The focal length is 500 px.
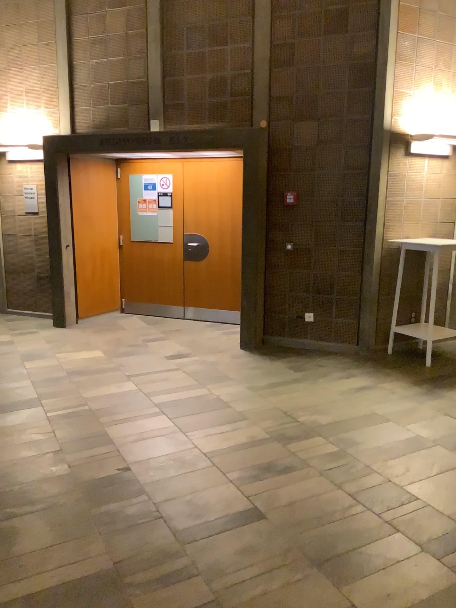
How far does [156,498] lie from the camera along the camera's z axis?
2600mm

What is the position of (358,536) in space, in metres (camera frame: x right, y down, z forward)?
(0.61, 1.11, 2.34)

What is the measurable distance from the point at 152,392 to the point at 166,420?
0.57 meters

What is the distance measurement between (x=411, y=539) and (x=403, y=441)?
1025 millimetres

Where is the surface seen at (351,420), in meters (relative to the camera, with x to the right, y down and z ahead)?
(0.89, 0.88, 3.60)

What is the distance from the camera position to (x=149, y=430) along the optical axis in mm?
3389

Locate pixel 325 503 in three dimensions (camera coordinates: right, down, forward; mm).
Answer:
(505, 1059, 2590)

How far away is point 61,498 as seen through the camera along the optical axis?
2.59m

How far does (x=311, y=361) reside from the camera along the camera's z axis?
4.95 metres

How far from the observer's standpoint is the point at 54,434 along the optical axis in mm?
3309

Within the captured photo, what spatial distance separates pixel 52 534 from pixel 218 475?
925mm

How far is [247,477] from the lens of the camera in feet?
9.27

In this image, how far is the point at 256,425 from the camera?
350 centimetres

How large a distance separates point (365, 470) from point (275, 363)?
79.3 inches

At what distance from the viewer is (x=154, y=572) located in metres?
2.09

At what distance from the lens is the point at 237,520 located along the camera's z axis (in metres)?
2.44
